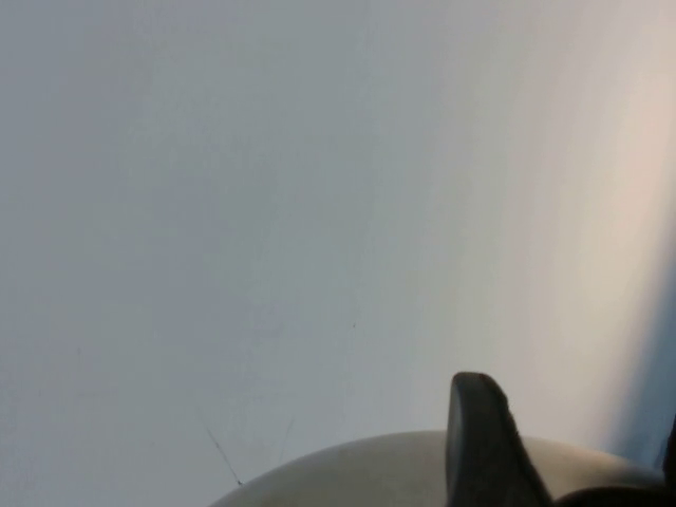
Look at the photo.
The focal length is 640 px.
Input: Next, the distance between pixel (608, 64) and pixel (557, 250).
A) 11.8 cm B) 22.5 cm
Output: A
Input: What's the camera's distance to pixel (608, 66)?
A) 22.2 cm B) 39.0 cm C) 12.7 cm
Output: B
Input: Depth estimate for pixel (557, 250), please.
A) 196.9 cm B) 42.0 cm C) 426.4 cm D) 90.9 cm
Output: B
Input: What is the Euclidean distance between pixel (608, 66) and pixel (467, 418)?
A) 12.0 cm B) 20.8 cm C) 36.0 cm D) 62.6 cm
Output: C
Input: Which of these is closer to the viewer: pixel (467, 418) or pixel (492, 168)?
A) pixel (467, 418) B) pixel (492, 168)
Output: A
